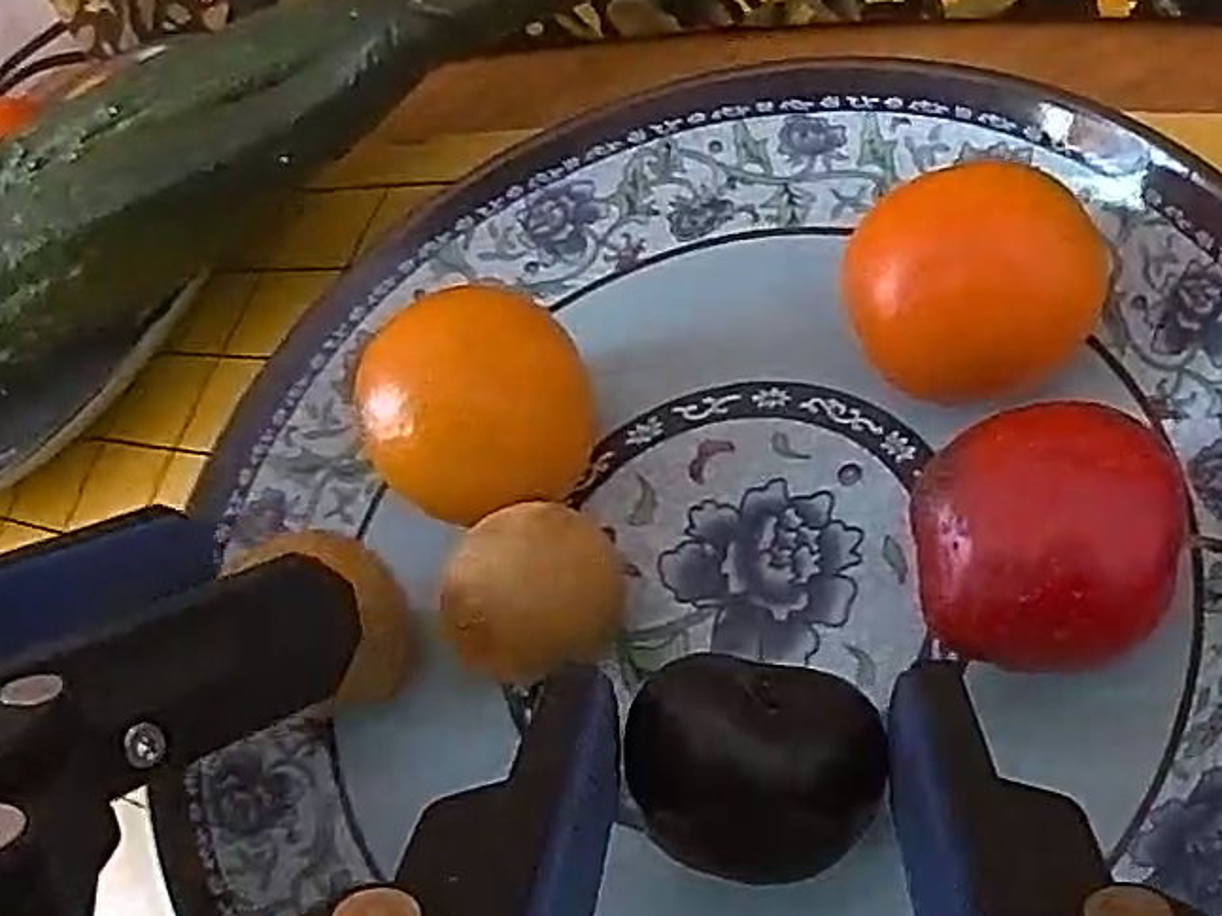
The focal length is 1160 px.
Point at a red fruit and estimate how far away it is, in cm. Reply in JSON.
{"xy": [1056, 514], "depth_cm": 11.9}
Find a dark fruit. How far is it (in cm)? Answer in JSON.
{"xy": [752, 769], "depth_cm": 11.5}
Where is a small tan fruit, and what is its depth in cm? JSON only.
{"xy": [531, 582], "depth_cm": 14.2}
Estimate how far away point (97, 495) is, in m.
0.210
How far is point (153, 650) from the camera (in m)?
0.110
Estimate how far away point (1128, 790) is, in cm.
12.5
